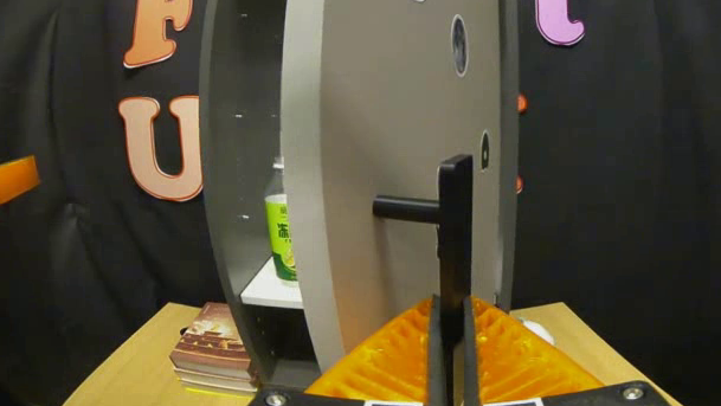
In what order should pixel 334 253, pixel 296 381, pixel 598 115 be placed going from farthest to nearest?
pixel 598 115, pixel 296 381, pixel 334 253

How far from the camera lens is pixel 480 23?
0.314 meters

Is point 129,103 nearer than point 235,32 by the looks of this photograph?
No

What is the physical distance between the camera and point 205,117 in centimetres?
47.5

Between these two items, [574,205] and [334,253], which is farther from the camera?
[574,205]

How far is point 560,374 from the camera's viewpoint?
0.087 meters

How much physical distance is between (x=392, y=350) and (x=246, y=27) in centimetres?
59.3

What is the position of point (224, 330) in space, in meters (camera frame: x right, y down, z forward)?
(-0.328, 0.348, 0.801)

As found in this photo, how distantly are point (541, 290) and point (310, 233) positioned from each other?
1.092 meters

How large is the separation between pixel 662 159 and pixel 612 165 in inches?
8.20

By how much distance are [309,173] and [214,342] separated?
785 millimetres

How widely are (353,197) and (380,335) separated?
59 millimetres

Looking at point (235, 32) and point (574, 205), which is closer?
point (235, 32)

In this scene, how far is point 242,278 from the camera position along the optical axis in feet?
1.934

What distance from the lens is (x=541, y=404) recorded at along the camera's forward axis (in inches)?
2.80

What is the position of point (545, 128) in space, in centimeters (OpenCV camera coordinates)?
(50.3, -22.1, 92.5)

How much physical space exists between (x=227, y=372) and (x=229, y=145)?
50.2cm

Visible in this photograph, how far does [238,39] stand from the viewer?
522mm

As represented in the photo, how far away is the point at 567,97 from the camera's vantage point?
90.0 centimetres

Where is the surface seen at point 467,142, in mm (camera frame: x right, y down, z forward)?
(86, -54, 292)

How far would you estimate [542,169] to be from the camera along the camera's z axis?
37.38 inches

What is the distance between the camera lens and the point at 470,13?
11.01 inches

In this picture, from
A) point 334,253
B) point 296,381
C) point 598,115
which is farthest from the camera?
point 598,115
